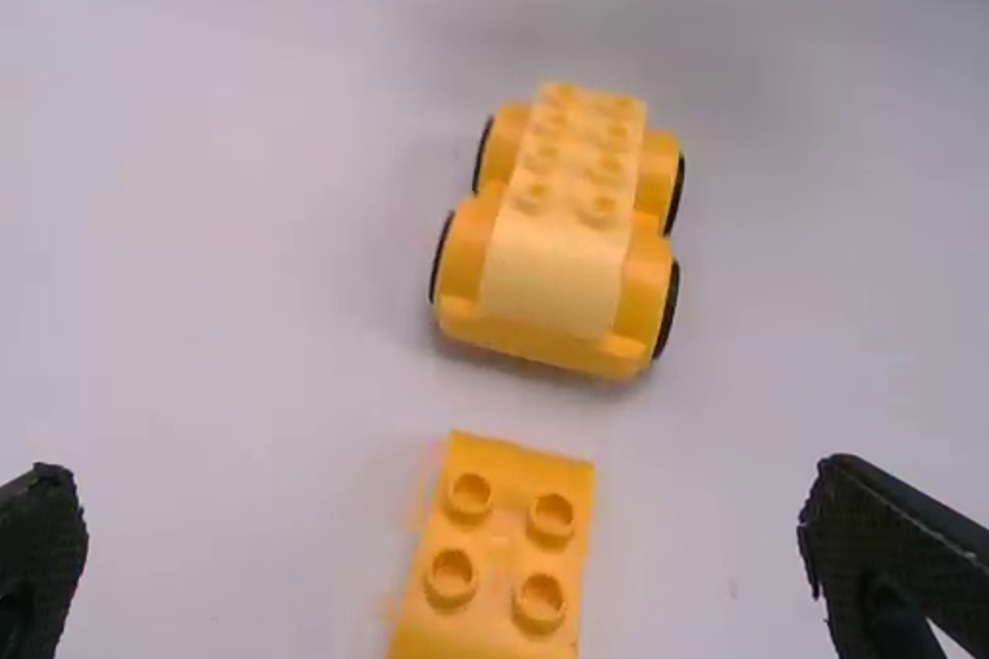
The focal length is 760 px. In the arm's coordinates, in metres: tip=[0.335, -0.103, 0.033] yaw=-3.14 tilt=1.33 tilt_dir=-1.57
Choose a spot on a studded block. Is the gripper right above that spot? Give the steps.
Studded block: pixel (494, 571)
Where the gripper would land: (449, 656)
Offset right in the image: about 0.009 m
Offset up in the image: about 0.014 m
Image right, in the arm's axes = (cos(yaw), sin(yaw)) = (cos(-3.14), sin(-3.14)) = (-1.000, -0.002)
Image up, in the arm's axes = (-sin(yaw), cos(yaw)) = (0.002, -1.000)
Move = offset right * image right + offset up * image up = 0.009 * (-1.000, -0.002) + 0.014 * (0.002, -1.000) = (-0.009, -0.014) m
Target = tip + move = (0.335, -0.103) + (-0.009, -0.014) = (0.326, -0.117) m
Distance to move = sqrt((-0.009)^2 + (-0.014)^2) = 0.017 m
Lined up (within 0.02 m)? 0.017 < 0.02, so yes
